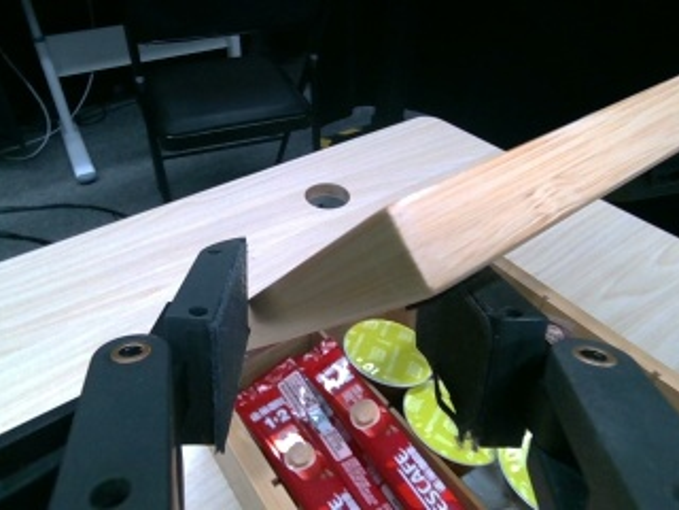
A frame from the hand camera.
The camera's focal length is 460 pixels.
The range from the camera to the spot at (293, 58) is 91.8 inches.
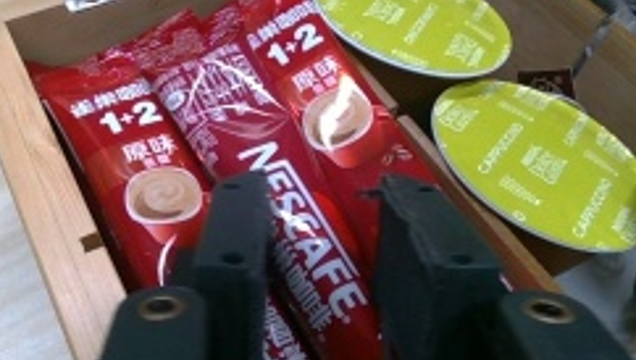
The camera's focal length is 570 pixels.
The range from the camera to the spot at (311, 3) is 5.5 inches.
